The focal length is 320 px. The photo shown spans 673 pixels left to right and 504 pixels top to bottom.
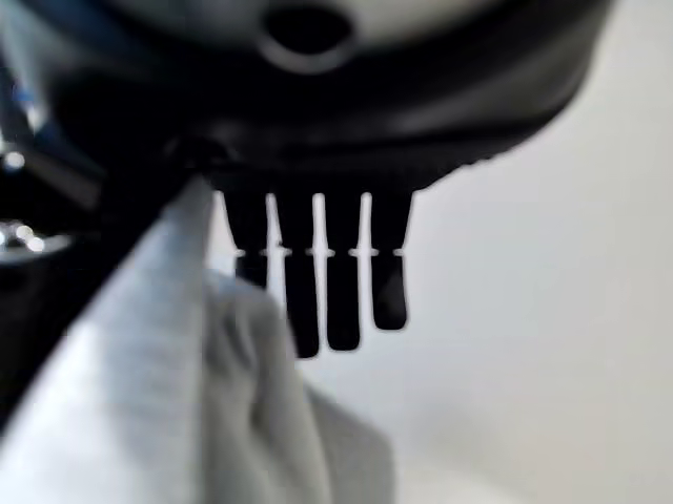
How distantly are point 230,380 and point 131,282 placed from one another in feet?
0.196

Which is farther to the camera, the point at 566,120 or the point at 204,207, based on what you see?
the point at 566,120

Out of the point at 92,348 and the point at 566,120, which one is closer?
the point at 92,348

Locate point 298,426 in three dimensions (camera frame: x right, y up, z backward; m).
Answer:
(-0.015, -0.066, -0.128)

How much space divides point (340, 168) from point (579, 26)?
0.044 m

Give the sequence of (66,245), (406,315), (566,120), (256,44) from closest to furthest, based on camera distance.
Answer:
(256,44)
(66,245)
(406,315)
(566,120)

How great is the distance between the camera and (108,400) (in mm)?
49

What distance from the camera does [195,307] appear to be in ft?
0.211

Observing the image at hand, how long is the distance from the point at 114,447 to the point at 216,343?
45 mm

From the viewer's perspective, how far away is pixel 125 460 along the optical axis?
0.215ft

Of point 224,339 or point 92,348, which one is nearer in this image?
point 92,348

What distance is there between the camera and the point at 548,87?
0.172 feet

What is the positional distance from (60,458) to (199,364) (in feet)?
0.122

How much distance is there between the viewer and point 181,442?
7.5cm

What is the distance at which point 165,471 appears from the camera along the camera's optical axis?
0.231 ft

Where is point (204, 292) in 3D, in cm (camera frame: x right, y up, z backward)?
(-2.9, -0.6, -6.9)

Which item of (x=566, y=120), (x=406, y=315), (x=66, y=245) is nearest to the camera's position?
(x=66, y=245)

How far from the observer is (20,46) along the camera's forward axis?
0.143 ft

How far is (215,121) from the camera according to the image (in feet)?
0.172

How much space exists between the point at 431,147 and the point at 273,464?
0.407 feet

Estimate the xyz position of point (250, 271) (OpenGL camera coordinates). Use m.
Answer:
(-0.034, -0.003, -0.124)

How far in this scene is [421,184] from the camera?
0.082m

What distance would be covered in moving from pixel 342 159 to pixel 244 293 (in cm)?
5.6
